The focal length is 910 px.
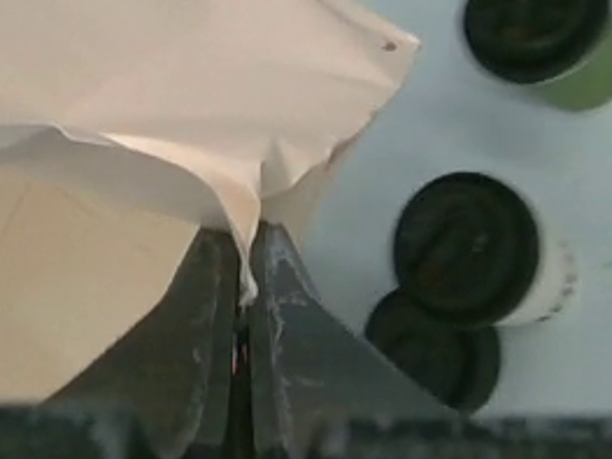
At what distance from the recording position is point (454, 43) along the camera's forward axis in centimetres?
67.4

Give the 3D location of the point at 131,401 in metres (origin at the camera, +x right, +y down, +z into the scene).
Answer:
(-0.014, 0.014, 0.077)

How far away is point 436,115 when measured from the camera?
672 millimetres

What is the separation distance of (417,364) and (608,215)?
0.504 ft

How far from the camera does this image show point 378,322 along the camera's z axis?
2.044 feet

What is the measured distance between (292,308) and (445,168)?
22.39 inches

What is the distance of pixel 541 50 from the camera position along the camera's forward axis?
503 mm

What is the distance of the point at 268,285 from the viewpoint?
109 mm

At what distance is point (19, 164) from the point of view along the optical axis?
134 millimetres

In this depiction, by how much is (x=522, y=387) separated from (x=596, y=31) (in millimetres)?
233

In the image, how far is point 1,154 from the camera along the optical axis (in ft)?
0.430

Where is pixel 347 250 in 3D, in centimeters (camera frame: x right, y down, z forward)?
(3.1, 1.4, 69.2)

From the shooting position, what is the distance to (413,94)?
68.6cm

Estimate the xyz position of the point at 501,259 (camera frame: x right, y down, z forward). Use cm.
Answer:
(10.4, 1.5, 50.1)

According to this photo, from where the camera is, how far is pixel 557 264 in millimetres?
535
